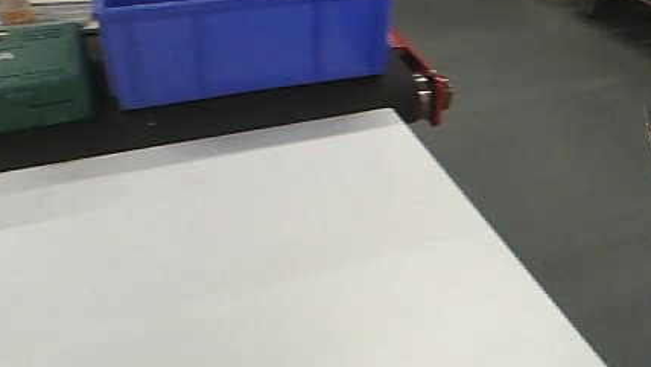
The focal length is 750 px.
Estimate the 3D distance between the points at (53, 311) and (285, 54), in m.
0.554
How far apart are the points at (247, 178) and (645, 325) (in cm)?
125.1
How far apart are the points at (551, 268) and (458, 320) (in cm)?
126.8
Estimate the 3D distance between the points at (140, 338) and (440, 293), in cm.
33.2
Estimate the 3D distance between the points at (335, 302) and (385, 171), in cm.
29.3
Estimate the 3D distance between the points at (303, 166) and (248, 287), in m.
0.273
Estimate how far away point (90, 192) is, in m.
1.070
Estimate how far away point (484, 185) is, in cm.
246.3
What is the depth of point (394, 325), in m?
0.817
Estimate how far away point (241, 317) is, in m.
0.828
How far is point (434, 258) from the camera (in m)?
0.924
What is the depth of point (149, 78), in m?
1.183
